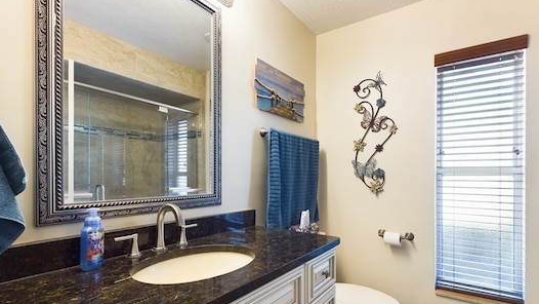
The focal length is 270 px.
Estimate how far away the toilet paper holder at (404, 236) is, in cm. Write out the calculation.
Endpoints: (377, 233), (414, 237)
True size: about 24.6 cm
Size in pixels = sqrt((414 - 377)^2 + (237 - 233)^2) = 37 px
Distance = focal length * true size / size in pixels = 270 * 24.6 / 37 = 179.5 cm
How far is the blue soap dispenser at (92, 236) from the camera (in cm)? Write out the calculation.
Endpoints: (92, 208), (92, 270)
True size: about 19.4 cm
Size in pixels = 270 - 208 = 62 px
Distance = focal length * true size / size in pixels = 270 * 19.4 / 62 = 84.5 cm
